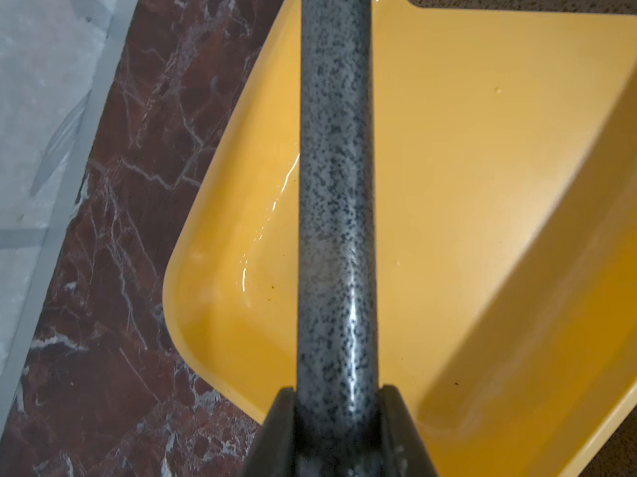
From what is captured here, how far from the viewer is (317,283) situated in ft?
0.267

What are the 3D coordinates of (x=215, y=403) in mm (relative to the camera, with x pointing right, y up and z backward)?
(-88, -134, -296)

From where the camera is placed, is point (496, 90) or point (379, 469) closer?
point (379, 469)

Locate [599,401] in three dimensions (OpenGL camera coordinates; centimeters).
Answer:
(14.8, -8.0, -16.4)

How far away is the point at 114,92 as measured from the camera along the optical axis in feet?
0.925

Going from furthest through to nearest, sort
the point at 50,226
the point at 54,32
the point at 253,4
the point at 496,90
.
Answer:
the point at 50,226 → the point at 54,32 → the point at 253,4 → the point at 496,90

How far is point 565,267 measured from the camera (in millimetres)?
212

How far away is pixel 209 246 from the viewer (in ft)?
0.710

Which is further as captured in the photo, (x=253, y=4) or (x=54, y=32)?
(x=54, y=32)

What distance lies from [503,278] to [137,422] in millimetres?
339

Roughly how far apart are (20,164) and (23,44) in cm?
9.3

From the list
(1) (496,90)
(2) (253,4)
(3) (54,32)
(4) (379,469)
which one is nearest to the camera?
(4) (379,469)

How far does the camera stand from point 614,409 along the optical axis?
15.6 cm

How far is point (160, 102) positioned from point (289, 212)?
0.142m

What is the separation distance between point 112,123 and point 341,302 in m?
0.296

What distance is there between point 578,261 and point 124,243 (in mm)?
358

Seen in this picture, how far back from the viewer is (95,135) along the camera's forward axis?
0.958 ft

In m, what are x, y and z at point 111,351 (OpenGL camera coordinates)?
(-0.188, -0.096, -0.315)

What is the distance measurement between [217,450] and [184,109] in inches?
10.95

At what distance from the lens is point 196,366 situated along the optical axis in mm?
208

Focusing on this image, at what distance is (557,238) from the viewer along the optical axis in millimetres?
212

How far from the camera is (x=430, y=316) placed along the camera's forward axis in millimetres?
238

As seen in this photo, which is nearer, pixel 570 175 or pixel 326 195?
pixel 326 195
